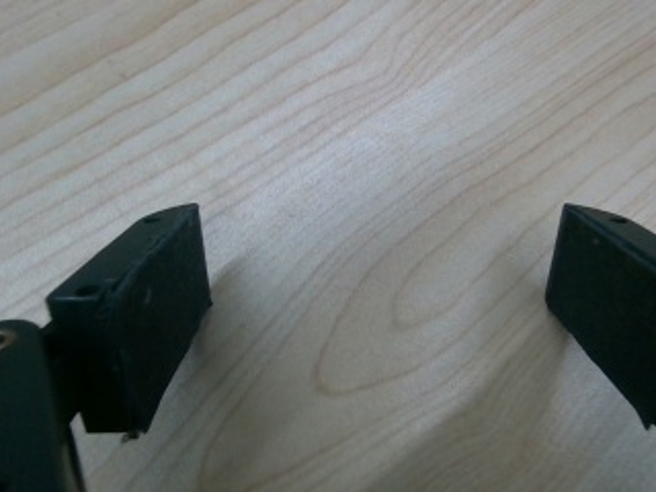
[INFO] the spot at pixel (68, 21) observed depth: 0.14 meters.
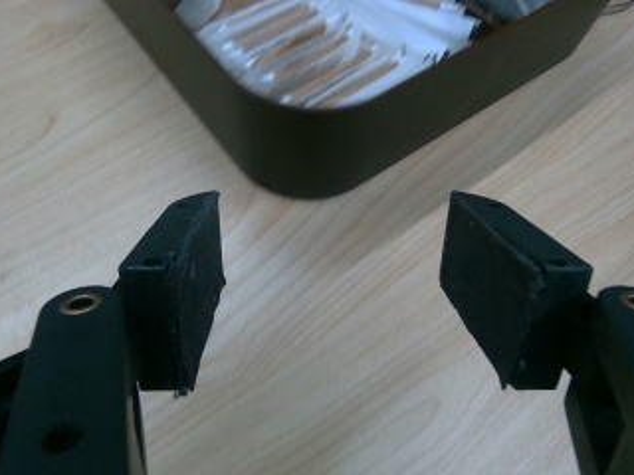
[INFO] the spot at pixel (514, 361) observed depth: 0.08 meters.
